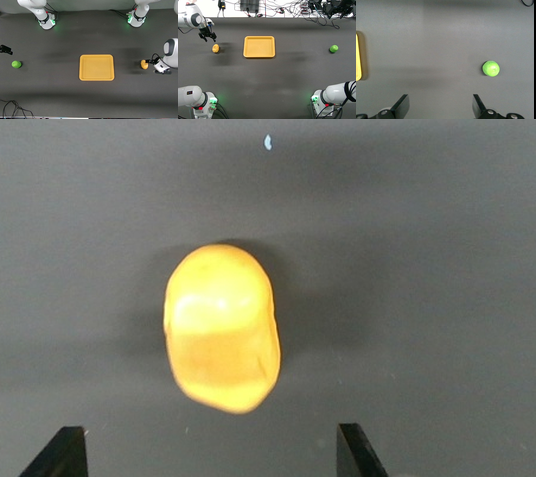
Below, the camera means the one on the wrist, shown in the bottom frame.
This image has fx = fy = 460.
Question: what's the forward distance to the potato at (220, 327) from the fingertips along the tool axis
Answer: 4.4 cm

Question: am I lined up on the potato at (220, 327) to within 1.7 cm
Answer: no

